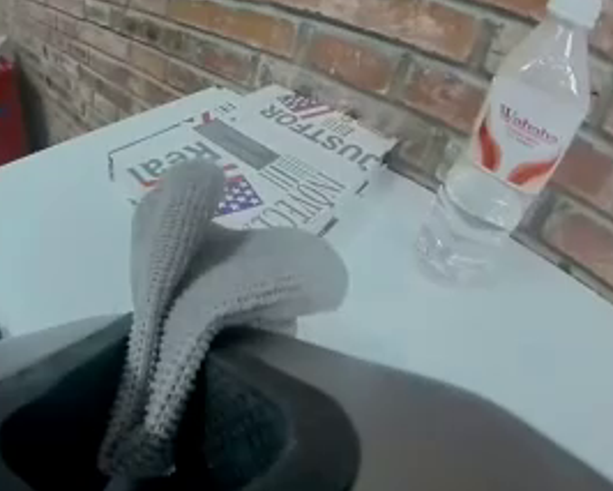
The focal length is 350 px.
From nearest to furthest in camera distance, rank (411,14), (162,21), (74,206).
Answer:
(74,206)
(411,14)
(162,21)

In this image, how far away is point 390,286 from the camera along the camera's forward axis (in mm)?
302

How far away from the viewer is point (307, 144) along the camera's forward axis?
1.126 ft

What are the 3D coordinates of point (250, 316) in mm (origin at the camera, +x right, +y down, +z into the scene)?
(-14, 20, 98)

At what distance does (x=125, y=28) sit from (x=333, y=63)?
42.8cm

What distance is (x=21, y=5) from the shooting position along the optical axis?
26.22 inches

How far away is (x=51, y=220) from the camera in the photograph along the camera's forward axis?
236 millimetres

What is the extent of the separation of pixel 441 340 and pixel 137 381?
0.810 ft

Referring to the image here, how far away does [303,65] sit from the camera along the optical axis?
1.290ft

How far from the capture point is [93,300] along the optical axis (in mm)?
211

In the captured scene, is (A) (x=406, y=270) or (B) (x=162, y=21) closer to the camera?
(A) (x=406, y=270)

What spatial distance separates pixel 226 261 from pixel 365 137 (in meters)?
0.308

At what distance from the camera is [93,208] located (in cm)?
25.9

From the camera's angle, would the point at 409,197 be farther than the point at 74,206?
Yes

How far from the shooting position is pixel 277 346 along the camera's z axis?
0.093 m

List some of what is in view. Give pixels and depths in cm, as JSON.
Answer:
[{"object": "cloth", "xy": [208, 282], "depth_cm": 9.9}]

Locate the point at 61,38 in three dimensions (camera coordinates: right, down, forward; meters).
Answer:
(-0.613, -0.534, 0.637)

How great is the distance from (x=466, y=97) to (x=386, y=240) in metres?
0.156
